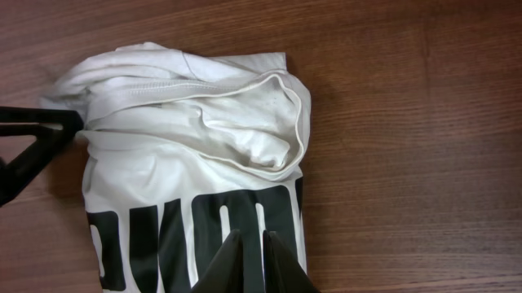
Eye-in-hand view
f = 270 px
In the left-right direction, the white cloth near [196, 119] is displaced from the claw by 5cm to the left.
Depth-wise, along the approach, the white cloth lies in front of the fingers by 14cm.
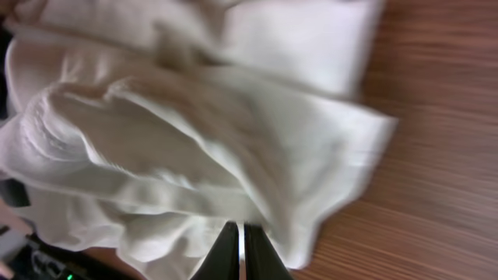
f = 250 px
In the left-right direction, the white cloth near [134, 159] is displaced from the claw by 6cm to the left.
Depth-wise, along the approach, the white cloth near [134, 159] lies in front of the fingers by 4cm.
